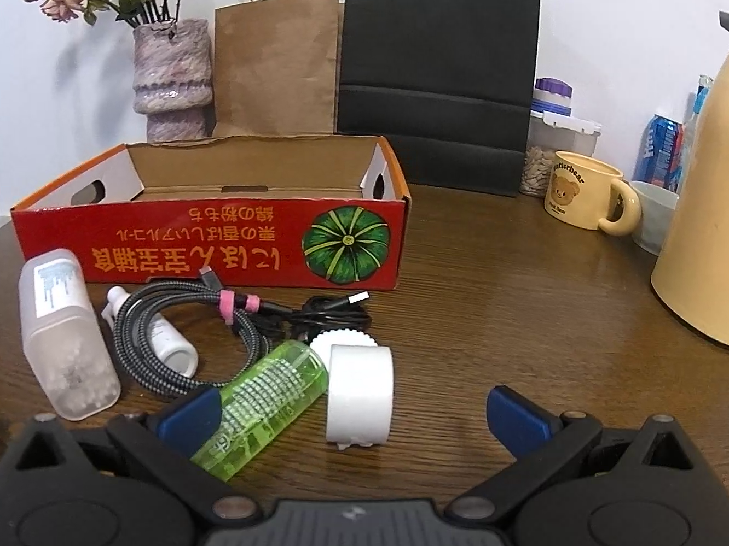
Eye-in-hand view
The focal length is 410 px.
### When the yellow mug is moved to the green bottle @ <267, 409>, is the motion up or down in the image?
down

### which direction does the frosted plastic container @ <65, 335> have to move sideways to be centered in the pic?
right

### Seen from the camera, does the box @ <213, 248> appear closer or farther than the green bottle @ <267, 409>?
farther

